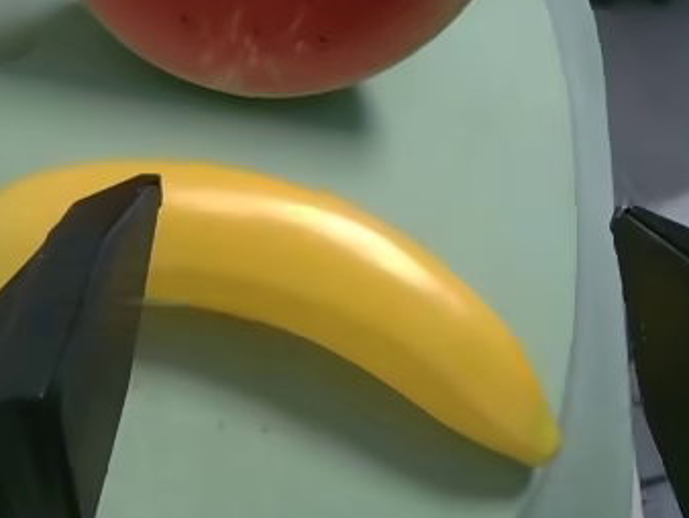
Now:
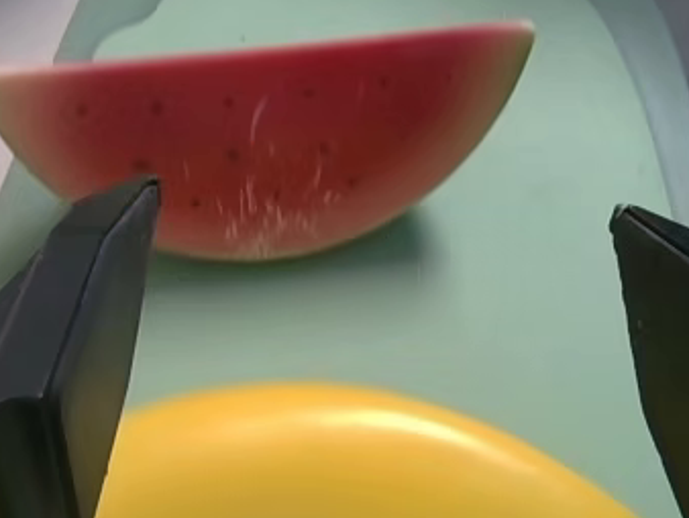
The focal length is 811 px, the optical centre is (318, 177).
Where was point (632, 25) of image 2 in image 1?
[563, 17]
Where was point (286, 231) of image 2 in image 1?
[255, 69]
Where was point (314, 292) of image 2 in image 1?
[256, 143]
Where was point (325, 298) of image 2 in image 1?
[264, 150]
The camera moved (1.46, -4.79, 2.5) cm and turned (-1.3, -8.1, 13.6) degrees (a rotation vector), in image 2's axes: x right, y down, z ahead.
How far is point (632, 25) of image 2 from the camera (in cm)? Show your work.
In image 1: (563, 17)
Lens distortion: small
Without the rotation = (563, 17) rotated by (1.3, 8.1, -13.6) degrees = (645, -81)
Shift in y = -81 - 25 = -106 px
Pixels from centre = -81 - 177 = -258 px
Depth = (focal length * move down - pixels from centre * move ahead) / shift = (811 * (-4.79) - (-258) * 2.5) / (-106) = (-3884.69 - (-645)) / (-106) = -3239.69 / (-106) = 30.6 cm
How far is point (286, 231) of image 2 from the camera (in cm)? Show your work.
In image 1: (255, 69)
Lens distortion: small
Without the rotation = (255, 69) rotated by (1.3, 8.1, -13.6) degrees = (343, 55)
Shift in y = 55 - 231 = -176 px
Pixels from centre = 55 - 177 = -122 px
Depth = (focal length * move down - pixels from centre * move ahead) / shift = (811 * (-4.79) - (-122) * 2.5) / (-176) = (-3884.69 - (-305)) / (-176) = -3579.69 / (-176) = 20.3 cm
